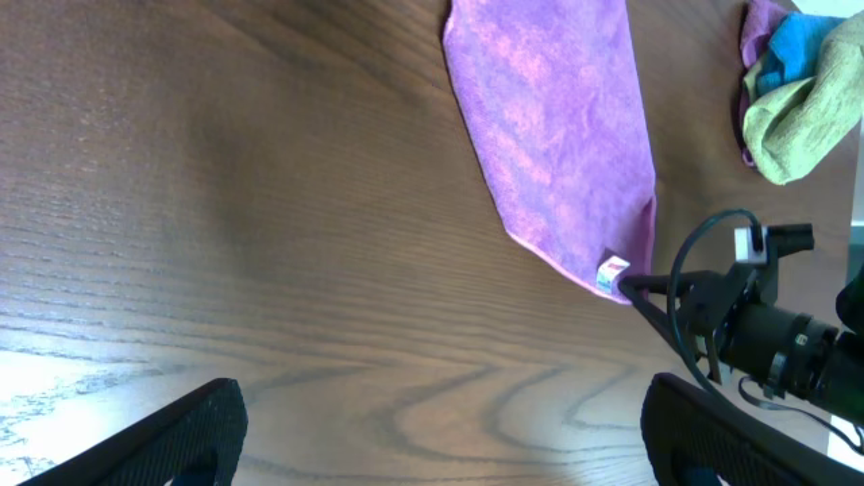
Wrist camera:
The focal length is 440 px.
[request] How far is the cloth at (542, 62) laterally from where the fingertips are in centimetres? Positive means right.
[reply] +8.7
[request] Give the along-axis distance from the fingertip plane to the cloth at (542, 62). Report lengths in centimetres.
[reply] 31.4
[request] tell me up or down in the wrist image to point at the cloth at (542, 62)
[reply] up
